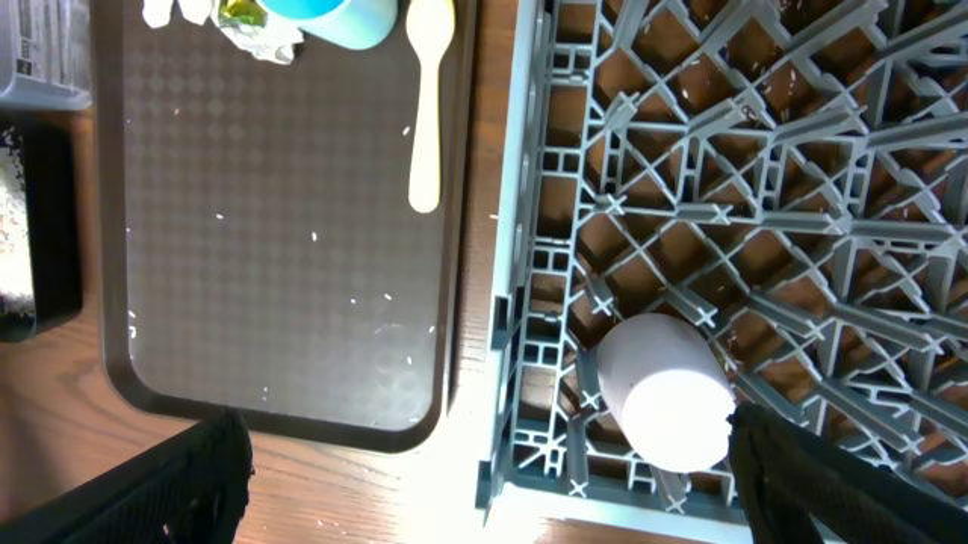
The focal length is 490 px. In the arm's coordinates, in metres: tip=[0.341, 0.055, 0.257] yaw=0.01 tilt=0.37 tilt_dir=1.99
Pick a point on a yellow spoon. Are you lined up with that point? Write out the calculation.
Yellow spoon: pixel (439, 27)
Going straight down, the gripper lands at: (537, 286)
Offset right in the picture ≈ -0.069 m
Offset up in the picture ≈ 0.179 m
Picture right, in the arm's axes = (cos(yaw), sin(yaw)) = (cos(0.01), sin(0.01)) = (1.000, 0.010)
Picture up, in the arm's axes = (-sin(yaw), cos(yaw)) = (-0.010, 1.000)
Move = offset right × picture right + offset up × picture up = -0.069 × (1.000, 0.010) + 0.179 × (-0.010, 1.000) = (-0.071, 0.178) m
New position = tip + move = (0.341, 0.055) + (-0.071, 0.178) = (0.270, 0.233) m
Distance to move = √((-0.071)² + 0.178²) = 0.192 m
Lined up (within 0.02 m)? 0.192 ≥ 0.02, so no
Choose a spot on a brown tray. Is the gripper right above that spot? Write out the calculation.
Brown tray: pixel (280, 271)
Going straight down, the gripper lands at: (537, 286)
Offset right in the picture ≈ -0.203 m
Offset up in the picture ≈ 0.006 m
Picture right, in the arm's axes = (cos(yaw), sin(yaw)) = (cos(0.01), sin(0.01)) = (1.000, 0.010)
Picture up, in the arm's axes = (-sin(yaw), cos(yaw)) = (-0.010, 1.000)
Move = offset right × picture right + offset up × picture up = -0.203 × (1.000, 0.010) + 0.006 × (-0.010, 1.000) = (-0.203, 0.004) m
New position = tip + move = (0.341, 0.055) + (-0.203, 0.004) = (0.138, 0.059) m
Distance to move = √((-0.203)² + 0.004²) = 0.203 m
Lined up (within 0.02 m)? 0.203 ≥ 0.02, so no
